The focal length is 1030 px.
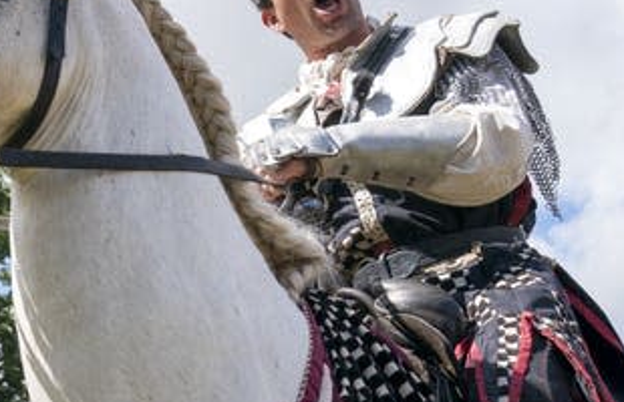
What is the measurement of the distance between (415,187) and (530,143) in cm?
44

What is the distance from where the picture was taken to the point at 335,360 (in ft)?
9.25

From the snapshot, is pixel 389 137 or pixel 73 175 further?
pixel 389 137

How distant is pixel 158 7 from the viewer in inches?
122

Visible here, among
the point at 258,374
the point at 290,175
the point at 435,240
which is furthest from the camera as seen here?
the point at 435,240

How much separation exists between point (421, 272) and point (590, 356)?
0.64 meters

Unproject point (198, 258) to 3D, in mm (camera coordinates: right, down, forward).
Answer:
(-283, 143, 2549)

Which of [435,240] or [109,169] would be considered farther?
[435,240]

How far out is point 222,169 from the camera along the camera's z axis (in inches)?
111

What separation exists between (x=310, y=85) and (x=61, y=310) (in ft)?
6.82

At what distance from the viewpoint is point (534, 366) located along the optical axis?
300 cm

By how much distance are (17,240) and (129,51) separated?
0.62 metres

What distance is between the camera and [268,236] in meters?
3.08

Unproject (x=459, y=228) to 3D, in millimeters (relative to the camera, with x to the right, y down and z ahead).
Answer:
(515, 94, 3653)

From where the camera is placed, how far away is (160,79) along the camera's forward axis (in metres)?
2.83

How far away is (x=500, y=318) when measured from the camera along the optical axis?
319cm

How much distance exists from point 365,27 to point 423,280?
4.48 feet

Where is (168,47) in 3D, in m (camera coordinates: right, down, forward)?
(-0.44, -0.47, 3.11)

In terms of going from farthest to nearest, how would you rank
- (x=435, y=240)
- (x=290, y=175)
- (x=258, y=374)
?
1. (x=435, y=240)
2. (x=290, y=175)
3. (x=258, y=374)

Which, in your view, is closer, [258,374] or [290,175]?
[258,374]

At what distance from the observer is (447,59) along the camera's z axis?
377 centimetres

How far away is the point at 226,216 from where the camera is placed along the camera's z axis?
2.76m

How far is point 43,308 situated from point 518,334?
141 cm
